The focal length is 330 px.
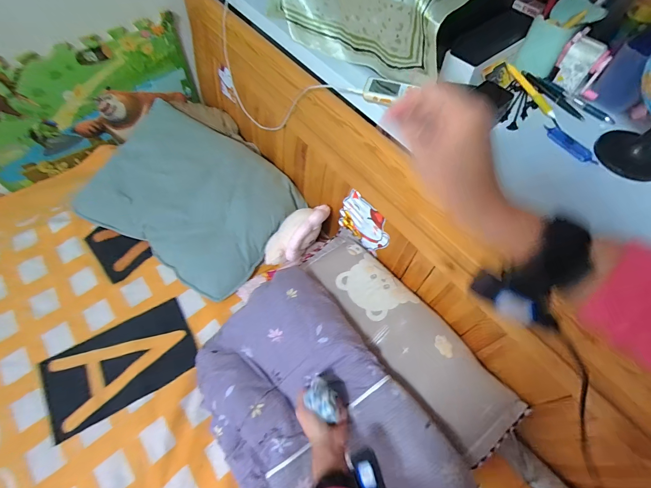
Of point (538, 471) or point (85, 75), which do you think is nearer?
point (538, 471)

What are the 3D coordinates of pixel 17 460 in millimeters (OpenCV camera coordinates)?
(-599, 421, 648)

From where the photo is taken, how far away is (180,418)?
69.2cm

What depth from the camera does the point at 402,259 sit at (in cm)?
70.0

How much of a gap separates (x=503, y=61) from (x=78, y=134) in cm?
113.4

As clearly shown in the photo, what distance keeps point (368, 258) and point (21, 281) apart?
2.882 ft

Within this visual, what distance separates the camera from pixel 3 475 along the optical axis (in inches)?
23.52

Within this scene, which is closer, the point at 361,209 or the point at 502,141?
the point at 502,141

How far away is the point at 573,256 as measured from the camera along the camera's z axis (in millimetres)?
232

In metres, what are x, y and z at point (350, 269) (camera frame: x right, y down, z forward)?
(0.055, 0.057, 0.735)

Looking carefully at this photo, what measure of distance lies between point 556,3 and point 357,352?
68.8cm

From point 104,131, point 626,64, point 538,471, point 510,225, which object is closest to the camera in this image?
point 510,225

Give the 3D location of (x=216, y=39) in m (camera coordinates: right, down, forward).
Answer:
(-0.284, -0.536, 0.871)

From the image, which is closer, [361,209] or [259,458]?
[259,458]

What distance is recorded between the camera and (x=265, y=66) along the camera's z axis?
75.0cm

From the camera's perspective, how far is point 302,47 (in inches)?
26.47

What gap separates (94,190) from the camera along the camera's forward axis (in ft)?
2.805

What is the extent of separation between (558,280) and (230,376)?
58.4 cm

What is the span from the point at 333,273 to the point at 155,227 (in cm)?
44.8

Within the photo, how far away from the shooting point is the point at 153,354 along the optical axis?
77.1cm

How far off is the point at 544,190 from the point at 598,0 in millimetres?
298

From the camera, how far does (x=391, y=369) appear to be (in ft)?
2.028

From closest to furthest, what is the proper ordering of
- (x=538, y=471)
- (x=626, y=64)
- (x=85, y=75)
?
(x=626, y=64) < (x=538, y=471) < (x=85, y=75)
